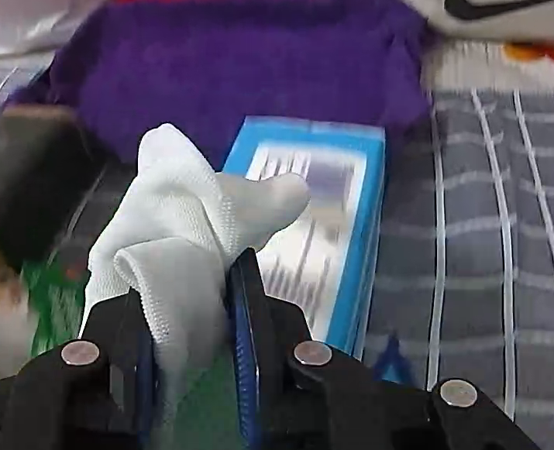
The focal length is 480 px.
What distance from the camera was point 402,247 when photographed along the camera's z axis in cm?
29.0

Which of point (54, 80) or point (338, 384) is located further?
point (54, 80)

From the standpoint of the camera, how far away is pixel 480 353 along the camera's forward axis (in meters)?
0.235

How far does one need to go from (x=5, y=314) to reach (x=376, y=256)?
0.701ft

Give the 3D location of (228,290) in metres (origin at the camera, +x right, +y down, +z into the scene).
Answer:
(-0.011, 0.015, 0.108)

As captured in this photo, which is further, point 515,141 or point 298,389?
point 515,141

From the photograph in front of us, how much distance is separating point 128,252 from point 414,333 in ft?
0.646

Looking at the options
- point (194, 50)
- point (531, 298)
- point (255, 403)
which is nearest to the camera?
point (255, 403)

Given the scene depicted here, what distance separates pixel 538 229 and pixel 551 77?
17.9 centimetres

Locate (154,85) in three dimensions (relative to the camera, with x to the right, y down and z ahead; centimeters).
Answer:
(-11.3, -12.9, 41.9)

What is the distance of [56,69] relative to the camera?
0.412 meters

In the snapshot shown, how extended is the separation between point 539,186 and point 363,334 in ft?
0.550

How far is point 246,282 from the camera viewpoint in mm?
102

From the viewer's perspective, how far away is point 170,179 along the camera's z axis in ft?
0.379

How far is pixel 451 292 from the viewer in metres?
0.264

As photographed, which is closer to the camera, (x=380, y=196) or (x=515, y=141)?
(x=380, y=196)

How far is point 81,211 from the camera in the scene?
13.21 inches

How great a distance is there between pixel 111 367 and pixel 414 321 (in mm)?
214

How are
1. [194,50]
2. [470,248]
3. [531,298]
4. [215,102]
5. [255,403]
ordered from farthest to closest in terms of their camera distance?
1. [194,50]
2. [215,102]
3. [470,248]
4. [531,298]
5. [255,403]

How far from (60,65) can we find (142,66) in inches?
3.27

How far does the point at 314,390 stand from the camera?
7.6cm

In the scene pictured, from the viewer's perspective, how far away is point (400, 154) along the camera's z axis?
0.339m

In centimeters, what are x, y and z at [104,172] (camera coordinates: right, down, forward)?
(-13.6, -4.0, 35.9)
